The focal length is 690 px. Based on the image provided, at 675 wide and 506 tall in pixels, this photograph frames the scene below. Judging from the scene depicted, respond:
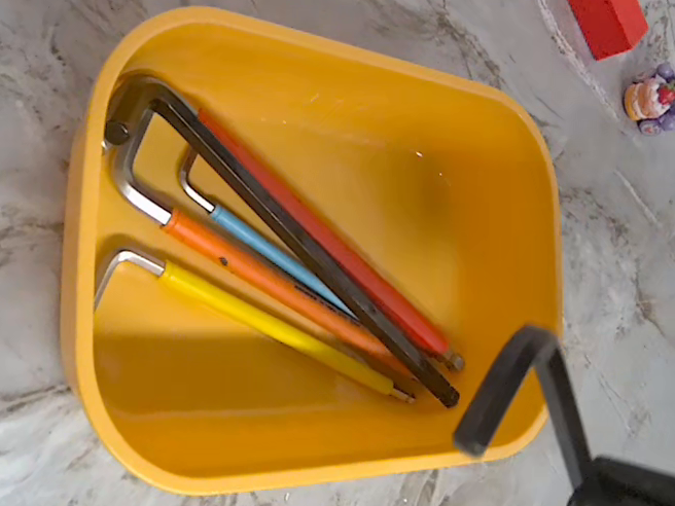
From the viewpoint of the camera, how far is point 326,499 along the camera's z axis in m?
0.344

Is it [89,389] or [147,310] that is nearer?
[89,389]

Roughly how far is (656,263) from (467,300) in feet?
0.718

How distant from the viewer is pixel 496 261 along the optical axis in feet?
1.222

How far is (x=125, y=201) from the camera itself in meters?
0.285

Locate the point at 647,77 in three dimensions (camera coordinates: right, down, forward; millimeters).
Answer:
(222, -121, 522)

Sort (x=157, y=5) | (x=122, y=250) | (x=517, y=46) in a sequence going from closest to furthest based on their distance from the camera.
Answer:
(x=122, y=250)
(x=157, y=5)
(x=517, y=46)

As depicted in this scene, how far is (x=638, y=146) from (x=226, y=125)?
1.133 feet

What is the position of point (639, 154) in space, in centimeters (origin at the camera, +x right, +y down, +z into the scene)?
(21.8, -6.9, 52.9)

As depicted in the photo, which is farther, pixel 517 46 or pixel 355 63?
pixel 517 46

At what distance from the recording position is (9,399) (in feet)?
0.843

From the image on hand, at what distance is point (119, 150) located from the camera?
27.5 cm

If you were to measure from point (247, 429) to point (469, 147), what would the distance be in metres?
0.178

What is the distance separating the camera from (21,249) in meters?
0.262

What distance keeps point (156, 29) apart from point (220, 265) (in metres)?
0.113

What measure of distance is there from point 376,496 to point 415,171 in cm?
16.1

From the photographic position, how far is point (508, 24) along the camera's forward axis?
0.448 metres

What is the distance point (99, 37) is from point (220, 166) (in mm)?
73

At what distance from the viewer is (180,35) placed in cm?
24.7

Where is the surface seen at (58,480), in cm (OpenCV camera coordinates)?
(-11.1, 8.3, 26.6)

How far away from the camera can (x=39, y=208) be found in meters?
0.267

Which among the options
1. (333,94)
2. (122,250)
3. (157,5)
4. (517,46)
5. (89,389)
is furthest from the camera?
(517,46)

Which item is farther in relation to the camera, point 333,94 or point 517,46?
point 517,46
